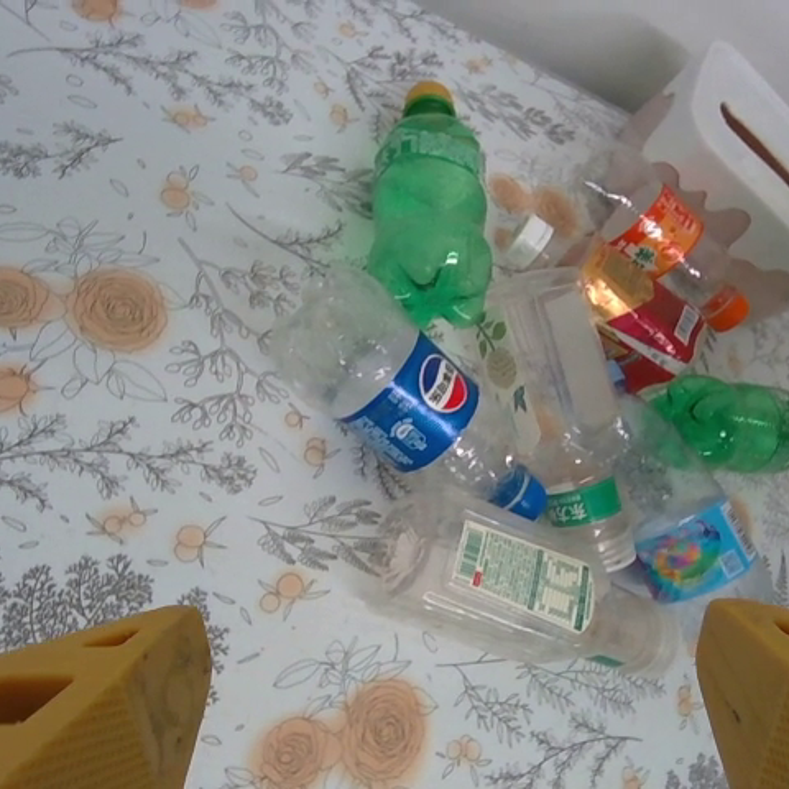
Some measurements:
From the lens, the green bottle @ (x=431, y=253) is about 302 mm away.
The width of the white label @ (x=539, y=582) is 29 mm.
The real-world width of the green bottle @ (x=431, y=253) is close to 58 mm.
